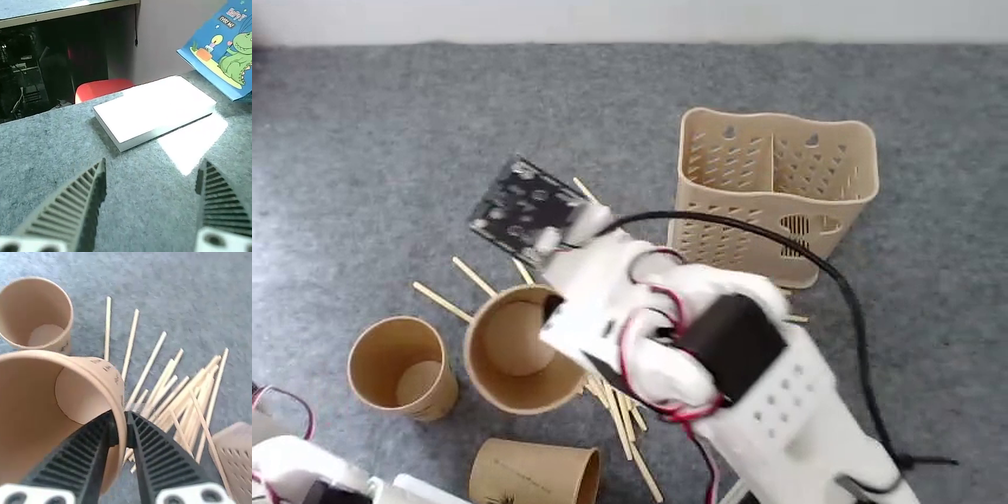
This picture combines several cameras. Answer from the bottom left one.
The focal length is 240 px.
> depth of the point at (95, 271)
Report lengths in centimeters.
Around 35.5 centimeters
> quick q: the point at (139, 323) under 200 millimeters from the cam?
Nope
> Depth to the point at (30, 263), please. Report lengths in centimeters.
Around 34.5 centimeters
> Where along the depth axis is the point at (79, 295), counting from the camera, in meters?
Around 0.343 meters
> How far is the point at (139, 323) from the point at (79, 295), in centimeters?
Around 9.4 centimeters
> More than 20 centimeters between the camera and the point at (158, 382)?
Yep
